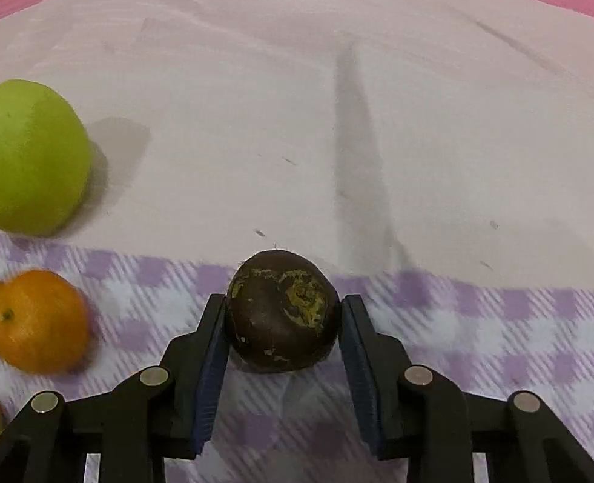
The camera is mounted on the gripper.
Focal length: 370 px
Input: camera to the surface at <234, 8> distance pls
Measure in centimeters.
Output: Around 20.0 cm.
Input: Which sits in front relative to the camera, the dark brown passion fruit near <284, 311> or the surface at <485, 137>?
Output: The dark brown passion fruit near <284, 311> is closer.
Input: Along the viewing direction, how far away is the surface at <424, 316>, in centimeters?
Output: Around 11.2 cm.
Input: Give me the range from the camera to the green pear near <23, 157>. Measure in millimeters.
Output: Approximately 107 mm.
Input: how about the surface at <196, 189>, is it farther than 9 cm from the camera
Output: Yep.
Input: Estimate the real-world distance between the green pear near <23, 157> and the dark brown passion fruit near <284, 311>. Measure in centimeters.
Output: ~10.8 cm
